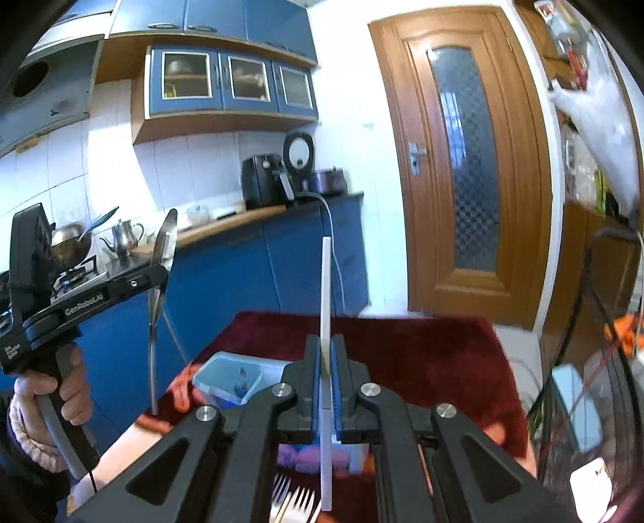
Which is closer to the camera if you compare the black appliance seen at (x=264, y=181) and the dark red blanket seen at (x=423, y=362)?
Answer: The dark red blanket.
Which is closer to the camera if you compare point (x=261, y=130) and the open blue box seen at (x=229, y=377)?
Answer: The open blue box seen at (x=229, y=377).
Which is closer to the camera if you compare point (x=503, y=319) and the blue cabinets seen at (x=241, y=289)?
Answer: The blue cabinets seen at (x=241, y=289).
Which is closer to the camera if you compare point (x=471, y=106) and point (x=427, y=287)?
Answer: Point (x=471, y=106).
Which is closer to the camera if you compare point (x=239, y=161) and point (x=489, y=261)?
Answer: Point (x=489, y=261).
